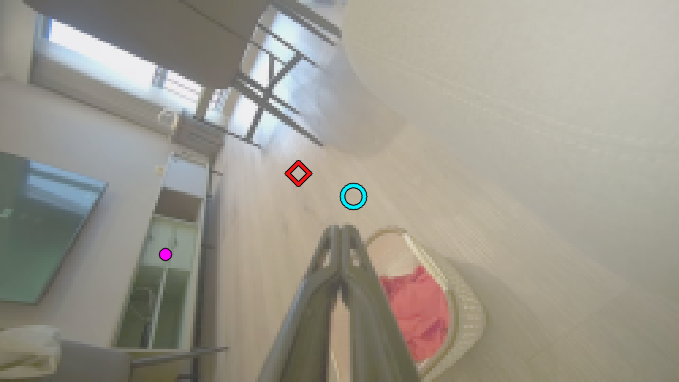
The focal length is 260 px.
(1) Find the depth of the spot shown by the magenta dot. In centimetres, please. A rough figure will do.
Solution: Roughly 165 centimeters.
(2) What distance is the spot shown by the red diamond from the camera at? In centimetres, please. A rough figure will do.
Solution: Roughly 124 centimeters.
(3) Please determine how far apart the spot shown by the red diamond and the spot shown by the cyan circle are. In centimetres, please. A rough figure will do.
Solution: Roughly 49 centimeters.
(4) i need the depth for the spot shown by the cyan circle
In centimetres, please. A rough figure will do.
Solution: Roughly 83 centimeters.
